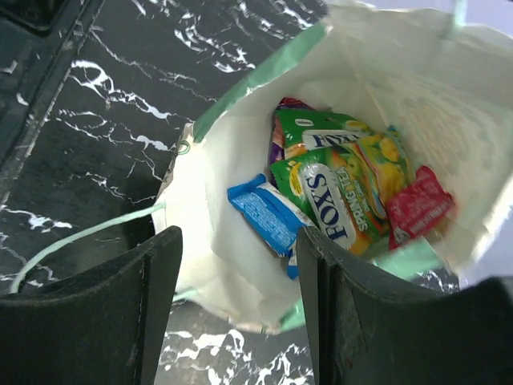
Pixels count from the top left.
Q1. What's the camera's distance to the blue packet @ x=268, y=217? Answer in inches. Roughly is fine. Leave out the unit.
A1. 12

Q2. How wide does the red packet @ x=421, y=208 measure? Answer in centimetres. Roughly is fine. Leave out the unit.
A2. 5

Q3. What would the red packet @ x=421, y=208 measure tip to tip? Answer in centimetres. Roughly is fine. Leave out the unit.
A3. 7

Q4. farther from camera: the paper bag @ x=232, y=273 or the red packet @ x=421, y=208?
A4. red packet

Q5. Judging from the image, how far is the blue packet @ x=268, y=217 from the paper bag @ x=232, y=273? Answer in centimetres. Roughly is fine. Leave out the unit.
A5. 6

